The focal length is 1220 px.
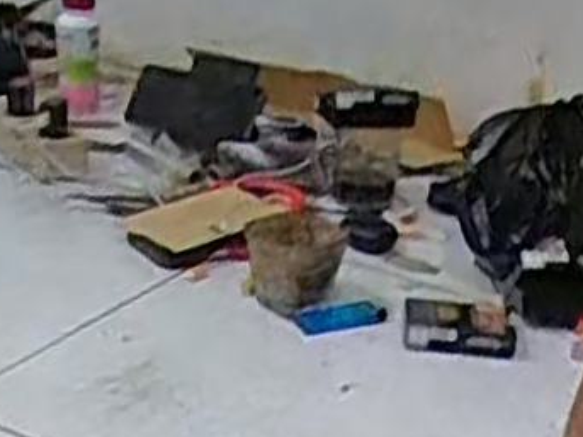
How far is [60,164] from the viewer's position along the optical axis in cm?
129.1

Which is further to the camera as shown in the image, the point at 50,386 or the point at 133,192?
the point at 133,192

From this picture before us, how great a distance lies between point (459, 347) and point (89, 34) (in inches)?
33.84

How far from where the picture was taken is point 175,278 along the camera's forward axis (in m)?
1.10

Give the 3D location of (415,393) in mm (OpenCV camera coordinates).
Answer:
(94, 132, 918)

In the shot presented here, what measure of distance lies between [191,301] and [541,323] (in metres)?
0.30

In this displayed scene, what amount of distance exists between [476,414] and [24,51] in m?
1.03

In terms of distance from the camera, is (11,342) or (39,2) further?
(39,2)

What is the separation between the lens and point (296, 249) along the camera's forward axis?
1.04m

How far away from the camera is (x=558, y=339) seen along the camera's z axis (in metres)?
1.00

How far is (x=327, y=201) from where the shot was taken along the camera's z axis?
125.1 centimetres

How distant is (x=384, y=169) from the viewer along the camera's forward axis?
4.332 ft

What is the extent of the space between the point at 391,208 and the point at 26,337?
45.4 cm

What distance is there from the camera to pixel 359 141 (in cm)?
129.9

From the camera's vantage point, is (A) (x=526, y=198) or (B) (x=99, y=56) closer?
(A) (x=526, y=198)

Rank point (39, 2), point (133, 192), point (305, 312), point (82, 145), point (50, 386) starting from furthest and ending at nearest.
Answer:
point (39, 2) > point (82, 145) > point (133, 192) > point (305, 312) > point (50, 386)

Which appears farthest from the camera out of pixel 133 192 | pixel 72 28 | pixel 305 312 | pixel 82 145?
pixel 72 28

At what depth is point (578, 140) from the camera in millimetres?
1112

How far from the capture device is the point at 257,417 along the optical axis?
88.0 centimetres

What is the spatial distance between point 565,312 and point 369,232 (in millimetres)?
251

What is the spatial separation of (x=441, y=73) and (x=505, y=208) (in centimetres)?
44.0

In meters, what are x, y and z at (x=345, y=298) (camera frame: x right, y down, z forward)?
(0.046, 0.068, 1.040)

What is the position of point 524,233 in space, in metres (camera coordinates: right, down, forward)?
(0.209, 0.014, 1.104)
